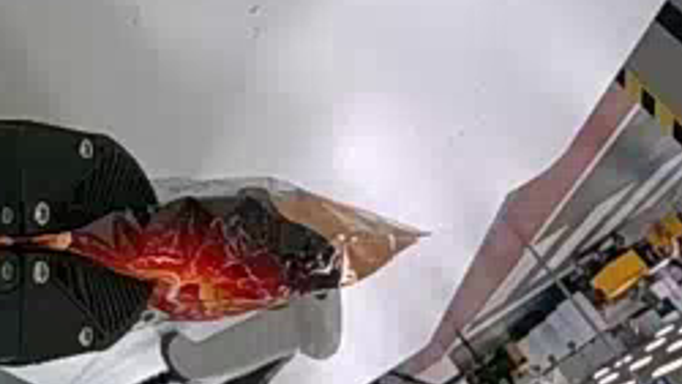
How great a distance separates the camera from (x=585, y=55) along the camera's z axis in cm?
51.5

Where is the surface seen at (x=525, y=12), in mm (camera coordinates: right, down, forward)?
(121, -118, 399)

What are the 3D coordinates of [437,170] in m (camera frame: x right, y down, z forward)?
(0.088, -0.019, 0.544)

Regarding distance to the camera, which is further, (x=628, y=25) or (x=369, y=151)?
(x=628, y=25)

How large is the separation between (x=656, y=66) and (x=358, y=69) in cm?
249.3

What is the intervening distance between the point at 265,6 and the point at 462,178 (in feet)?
1.192

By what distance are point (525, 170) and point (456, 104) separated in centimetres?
27.7

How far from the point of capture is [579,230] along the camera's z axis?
6.519 meters

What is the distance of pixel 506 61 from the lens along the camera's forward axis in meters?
0.442

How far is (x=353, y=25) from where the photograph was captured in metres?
0.316

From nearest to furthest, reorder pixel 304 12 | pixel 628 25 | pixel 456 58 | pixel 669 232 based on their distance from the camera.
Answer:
pixel 304 12, pixel 456 58, pixel 628 25, pixel 669 232

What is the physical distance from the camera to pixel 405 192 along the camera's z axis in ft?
1.790

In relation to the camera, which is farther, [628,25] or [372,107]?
[628,25]

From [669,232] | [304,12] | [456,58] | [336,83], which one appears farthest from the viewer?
[669,232]

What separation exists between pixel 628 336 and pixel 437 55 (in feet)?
35.875

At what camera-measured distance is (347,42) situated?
12.75 inches

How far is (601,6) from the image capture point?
457 mm

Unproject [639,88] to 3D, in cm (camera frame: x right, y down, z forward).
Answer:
(127.8, -44.1, 255.8)

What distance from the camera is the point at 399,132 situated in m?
0.439

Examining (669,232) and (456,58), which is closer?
(456,58)

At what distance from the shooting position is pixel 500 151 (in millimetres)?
590

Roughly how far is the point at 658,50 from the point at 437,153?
7.564ft

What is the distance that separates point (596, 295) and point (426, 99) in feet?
32.249
